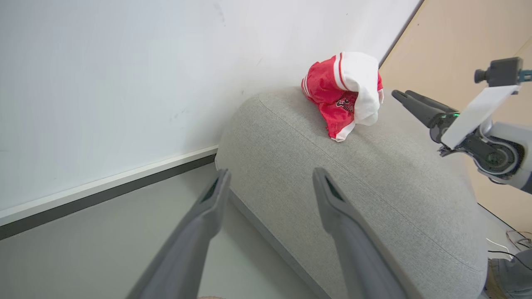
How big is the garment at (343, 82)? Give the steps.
True size ≈ 14.1 cm
Endpoints: (330, 58), (367, 125)
Size in pixels = √((367 − 330)² + (125 − 58)²) = 77 px
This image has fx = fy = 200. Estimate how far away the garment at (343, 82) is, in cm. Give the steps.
Distance = focal length × true size ÷ size in pixels = 200 × 14.1 ÷ 77 = 36.6 cm
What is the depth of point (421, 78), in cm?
115.7
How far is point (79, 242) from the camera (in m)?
0.40
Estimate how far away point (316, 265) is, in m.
0.38
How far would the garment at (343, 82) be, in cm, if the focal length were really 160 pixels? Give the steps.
Distance = focal length × true size ÷ size in pixels = 160 × 14.1 ÷ 77 = 29.3 cm
